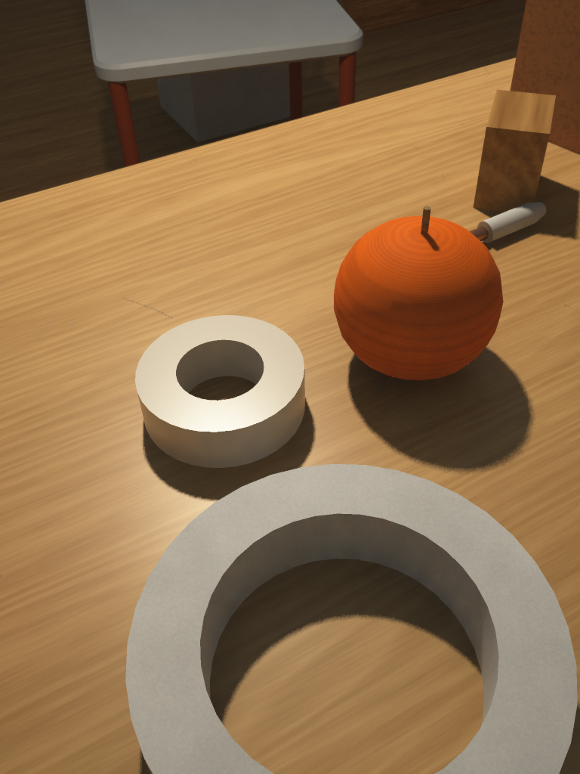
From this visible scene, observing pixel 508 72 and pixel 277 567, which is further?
pixel 508 72

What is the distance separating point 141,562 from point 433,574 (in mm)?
91

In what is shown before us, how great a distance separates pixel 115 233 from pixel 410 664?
0.829ft

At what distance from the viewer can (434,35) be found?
7.946ft

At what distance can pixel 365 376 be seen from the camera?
29.6 centimetres

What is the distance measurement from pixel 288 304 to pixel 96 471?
11.4 cm

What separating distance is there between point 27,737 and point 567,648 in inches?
5.64

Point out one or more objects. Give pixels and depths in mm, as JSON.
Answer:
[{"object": "plug", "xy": [509, 221], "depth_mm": 354}]

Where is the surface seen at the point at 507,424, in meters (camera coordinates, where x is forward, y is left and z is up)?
(0.276, -0.080, -0.014)

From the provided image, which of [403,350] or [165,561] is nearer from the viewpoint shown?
[165,561]

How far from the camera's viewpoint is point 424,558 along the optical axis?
221mm

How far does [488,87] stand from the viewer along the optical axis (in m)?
0.481

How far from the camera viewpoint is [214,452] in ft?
0.849

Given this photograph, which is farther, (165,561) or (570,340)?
(570,340)

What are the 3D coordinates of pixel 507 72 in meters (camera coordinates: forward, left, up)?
(0.496, -0.144, 0.207)

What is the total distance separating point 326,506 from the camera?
22.2 cm

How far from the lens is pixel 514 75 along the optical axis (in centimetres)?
42.4

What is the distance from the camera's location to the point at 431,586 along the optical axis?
22.7 centimetres
